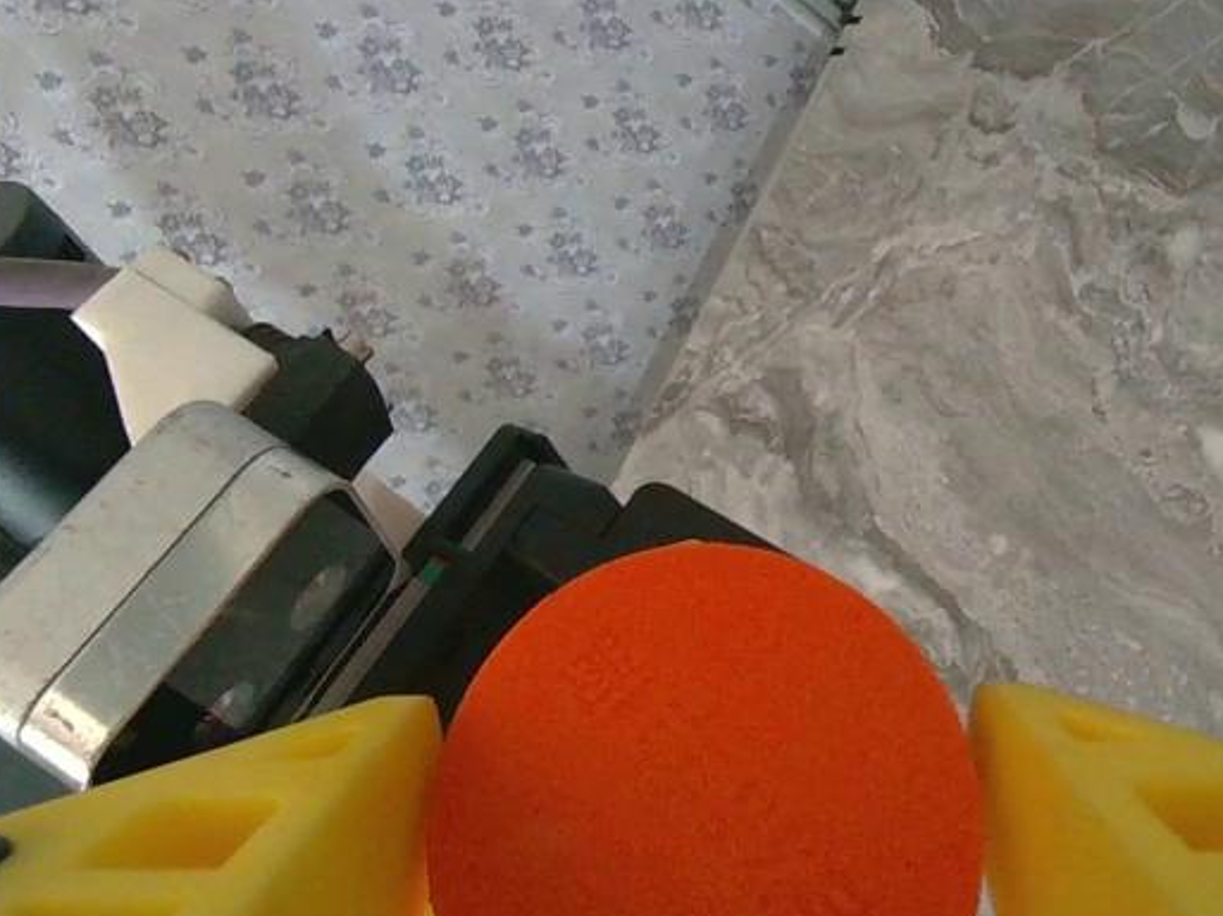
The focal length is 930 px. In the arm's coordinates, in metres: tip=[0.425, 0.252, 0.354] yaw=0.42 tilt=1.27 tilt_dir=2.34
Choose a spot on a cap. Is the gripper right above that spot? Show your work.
Cap: at (704, 723)
Going straight down, the gripper lands at: (705, 733)
Offset right in the picture ≈ 0.008 m
Offset up in the picture ≈ -0.002 m
Picture right, in the arm's axes = (cos(yaw), sin(yaw)) = (cos(0.42), sin(0.42)) = (0.913, 0.408)
Picture up, in the arm's axes = (-sin(yaw), cos(yaw)) = (-0.408, 0.913)
Move = offset right · picture right + offset up · picture up = 0.008 · (0.913, 0.408) + (-0.002) · (-0.408, 0.913) = (0.008, 0.001) m
Target = tip + move = (0.425, 0.252) + (0.008, 0.001) = (0.433, 0.253) m
Length of the move = √(0.008² + 0.001²) = 0.008 m
Lined up (within 0.02 m)? 0.008 < 0.02, so yes
